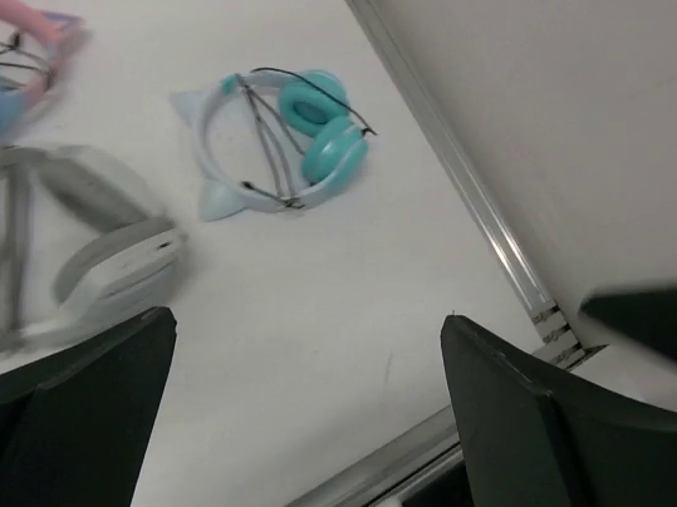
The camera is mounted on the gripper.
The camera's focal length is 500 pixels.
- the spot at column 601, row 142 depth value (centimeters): 61
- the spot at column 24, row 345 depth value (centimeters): 41
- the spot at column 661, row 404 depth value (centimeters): 64
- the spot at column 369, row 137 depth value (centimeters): 68
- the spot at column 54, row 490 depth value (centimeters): 8
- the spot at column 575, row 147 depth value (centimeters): 64
